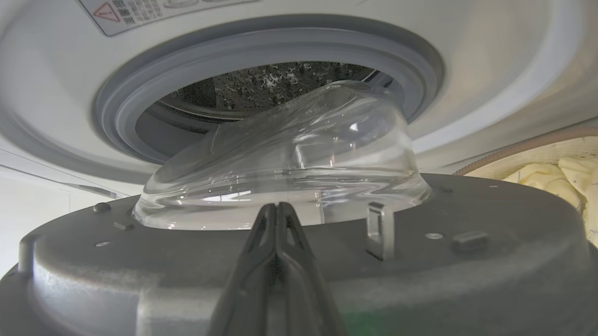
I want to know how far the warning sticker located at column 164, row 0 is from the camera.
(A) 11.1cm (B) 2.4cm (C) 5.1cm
(A) 11.1cm
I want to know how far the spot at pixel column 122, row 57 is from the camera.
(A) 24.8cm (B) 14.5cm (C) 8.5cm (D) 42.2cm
(B) 14.5cm
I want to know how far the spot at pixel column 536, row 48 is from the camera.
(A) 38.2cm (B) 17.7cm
(B) 17.7cm
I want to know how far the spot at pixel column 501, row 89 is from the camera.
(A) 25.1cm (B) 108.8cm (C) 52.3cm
(A) 25.1cm
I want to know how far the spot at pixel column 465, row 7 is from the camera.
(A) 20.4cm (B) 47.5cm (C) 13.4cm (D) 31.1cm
(C) 13.4cm
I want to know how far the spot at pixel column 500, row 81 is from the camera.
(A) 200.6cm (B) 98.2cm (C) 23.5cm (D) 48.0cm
(C) 23.5cm
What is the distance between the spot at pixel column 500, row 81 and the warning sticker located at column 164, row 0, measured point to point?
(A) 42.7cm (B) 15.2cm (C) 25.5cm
(C) 25.5cm
